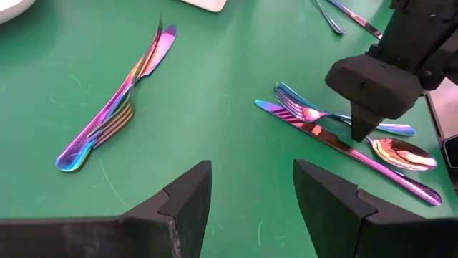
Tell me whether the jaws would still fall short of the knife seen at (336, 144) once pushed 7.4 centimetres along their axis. Yep
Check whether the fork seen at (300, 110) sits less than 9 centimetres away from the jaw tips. Nope
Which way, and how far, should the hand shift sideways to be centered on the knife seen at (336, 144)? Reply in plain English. Roughly 11.1 centimetres to the right for the knife seen at (336, 144).
